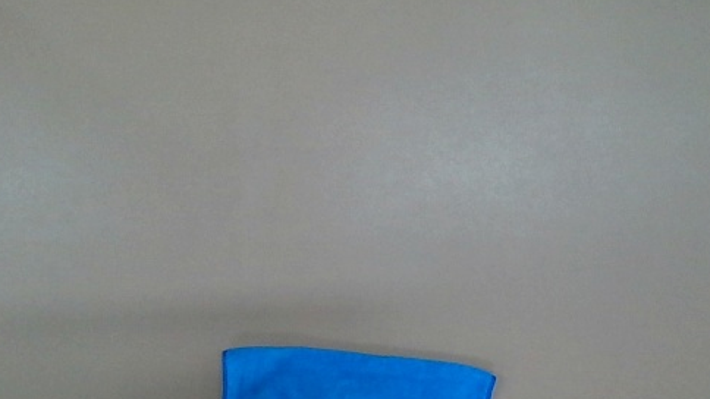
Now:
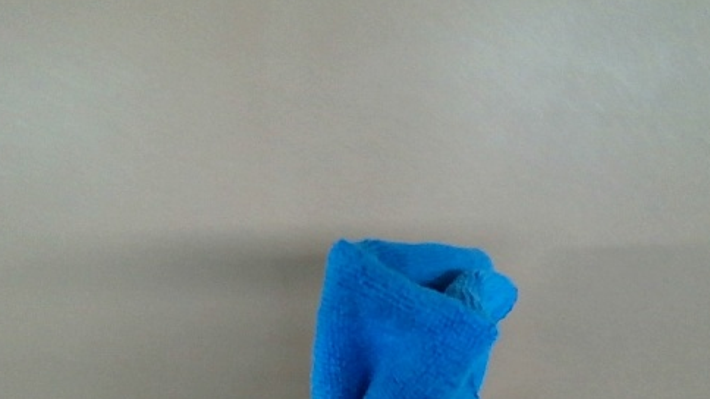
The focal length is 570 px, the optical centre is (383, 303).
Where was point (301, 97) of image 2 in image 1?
[266, 243]
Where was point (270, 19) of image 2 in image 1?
[250, 204]
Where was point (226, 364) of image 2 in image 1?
[219, 389]
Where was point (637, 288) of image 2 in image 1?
[445, 342]
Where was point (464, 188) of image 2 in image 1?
[353, 290]
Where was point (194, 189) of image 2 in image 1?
[204, 290]
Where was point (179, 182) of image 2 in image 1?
[196, 286]
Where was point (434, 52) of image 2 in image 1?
[336, 222]
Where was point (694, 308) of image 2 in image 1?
[474, 352]
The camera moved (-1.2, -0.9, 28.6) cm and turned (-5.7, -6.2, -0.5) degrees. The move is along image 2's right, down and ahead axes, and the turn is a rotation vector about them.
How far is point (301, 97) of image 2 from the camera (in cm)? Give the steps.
In image 1: (266, 243)
Lens distortion: small
Corrected for the turn = (266, 243) rotated by (5.7, 6.2, 0.5) degrees = (329, 186)
Disparity in y = 186 − 97 = 89 px
Pixels from centre = 186 − 303 = -117 px
Depth = (focal length × move down − pixels from centre × move ahead) / disparity = (570 × (-0.9) − (-117) × 28.6) / 89 = (-513 − (-3346.2)) / 89 = 2833.2 / 89 = 31.8 cm
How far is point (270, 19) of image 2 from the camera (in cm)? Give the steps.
In image 1: (250, 204)
Lens distortion: small
Corrected for the turn = (250, 204) rotated by (5.7, 6.2, 0.5) degrees = (313, 146)
Disparity in y = 146 − 19 = 127 px
Pixels from centre = 146 − 303 = -157 px
Depth = (focal length × move down − pixels from centre × move ahead) / disparity = (570 × (-0.9) − (-157) × 28.6) / 127 = (-513 − (-4490.2)) / 127 = 3977.2 / 127 = 31.3 cm
